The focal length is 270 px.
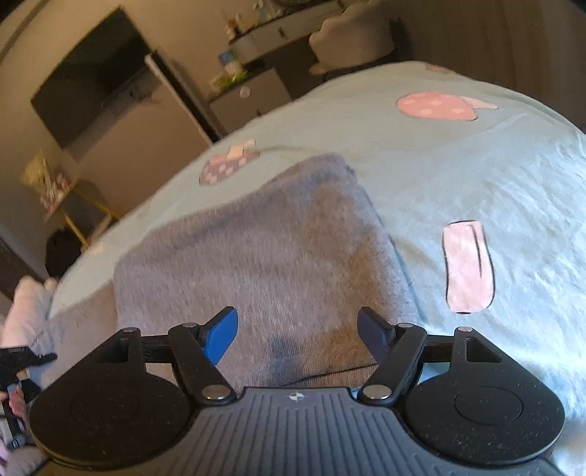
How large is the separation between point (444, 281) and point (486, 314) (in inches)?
1.57

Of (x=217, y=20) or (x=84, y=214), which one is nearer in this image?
(x=217, y=20)

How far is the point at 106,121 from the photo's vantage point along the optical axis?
1.427 meters

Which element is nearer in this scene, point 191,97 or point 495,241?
point 495,241

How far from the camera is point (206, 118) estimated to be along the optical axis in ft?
4.750

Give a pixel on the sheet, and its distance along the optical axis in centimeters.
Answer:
[476,165], 22.2 centimeters

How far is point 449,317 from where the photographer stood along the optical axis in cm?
15.5

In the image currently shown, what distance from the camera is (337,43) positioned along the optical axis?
1011 mm

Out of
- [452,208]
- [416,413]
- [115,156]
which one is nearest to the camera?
[416,413]

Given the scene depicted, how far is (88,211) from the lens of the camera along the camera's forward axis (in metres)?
1.708

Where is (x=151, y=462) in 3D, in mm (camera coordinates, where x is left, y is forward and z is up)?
(27, 33, -40)

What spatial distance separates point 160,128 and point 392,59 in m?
1.575

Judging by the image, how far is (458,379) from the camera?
0.182ft

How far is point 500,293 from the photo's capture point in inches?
5.79

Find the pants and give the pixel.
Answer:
[256,256]

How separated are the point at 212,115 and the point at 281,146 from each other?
127.3 cm

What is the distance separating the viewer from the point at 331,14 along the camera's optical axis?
3.487 ft

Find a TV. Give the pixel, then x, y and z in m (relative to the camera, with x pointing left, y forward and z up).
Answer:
[92,95], at (1.378, 1.218, 1.023)

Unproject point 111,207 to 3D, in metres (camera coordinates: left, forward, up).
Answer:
(1.483, 1.796, 0.329)
